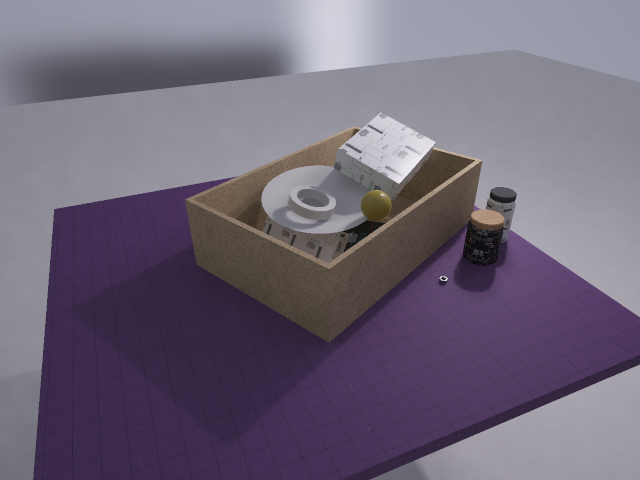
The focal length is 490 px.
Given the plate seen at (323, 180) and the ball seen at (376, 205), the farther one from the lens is the plate.
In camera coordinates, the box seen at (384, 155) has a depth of 45 inches.
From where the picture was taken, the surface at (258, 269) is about 38 inches away.
